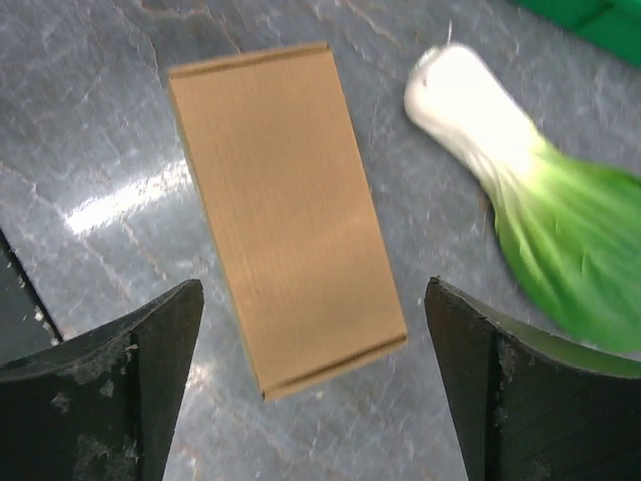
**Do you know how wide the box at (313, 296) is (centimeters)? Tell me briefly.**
For the box at (313, 296), the width is 8.9 centimeters.

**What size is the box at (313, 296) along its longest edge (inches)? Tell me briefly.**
A ruler laid along the box at (313, 296) would read about 7.1 inches.

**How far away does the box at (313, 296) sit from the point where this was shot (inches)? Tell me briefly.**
The camera is separated from the box at (313, 296) by 8.5 inches.

